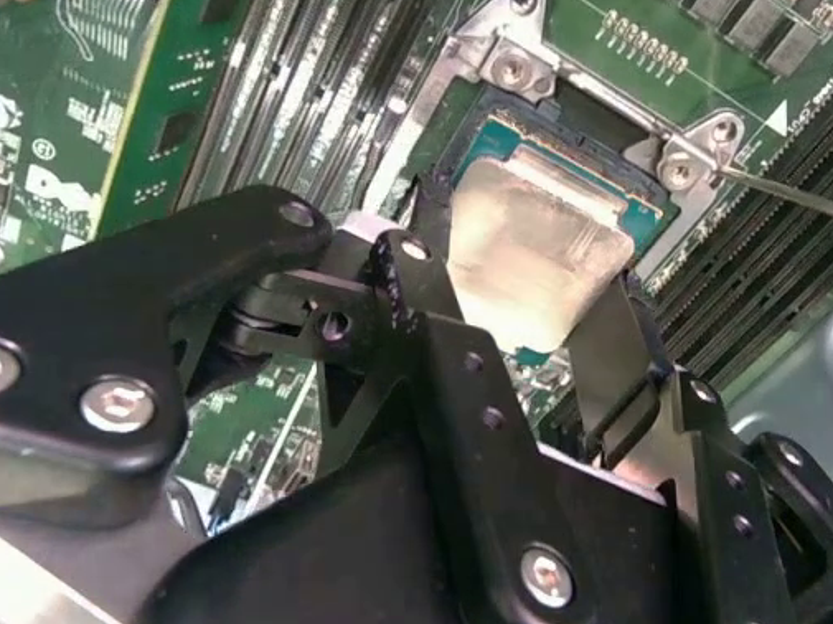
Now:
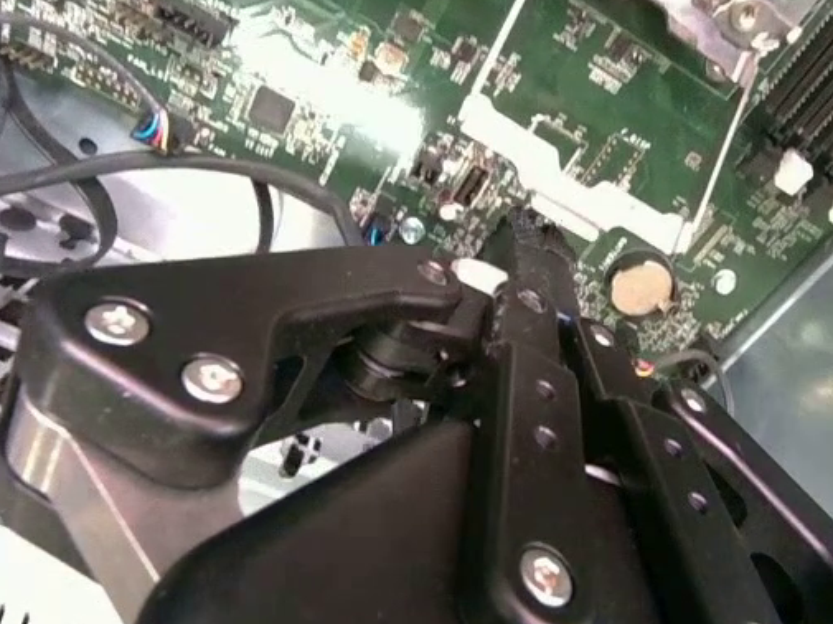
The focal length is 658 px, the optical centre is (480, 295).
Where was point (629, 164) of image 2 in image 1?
hidden
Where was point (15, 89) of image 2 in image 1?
out of view
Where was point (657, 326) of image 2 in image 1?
hidden
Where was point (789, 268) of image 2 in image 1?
hidden
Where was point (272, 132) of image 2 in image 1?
hidden
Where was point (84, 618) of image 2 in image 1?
out of view
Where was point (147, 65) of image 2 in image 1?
hidden
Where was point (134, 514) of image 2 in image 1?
on the gripper
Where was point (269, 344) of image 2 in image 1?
on the gripper
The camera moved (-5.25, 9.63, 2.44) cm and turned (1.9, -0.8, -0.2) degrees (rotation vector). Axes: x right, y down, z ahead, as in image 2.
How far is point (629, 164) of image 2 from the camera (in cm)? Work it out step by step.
In image 1: hidden, so can't triangulate
Depth ≈ 19.0 cm
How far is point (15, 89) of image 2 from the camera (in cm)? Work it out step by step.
In image 1: out of view, so can't triangulate
Depth ≈ 18.3 cm
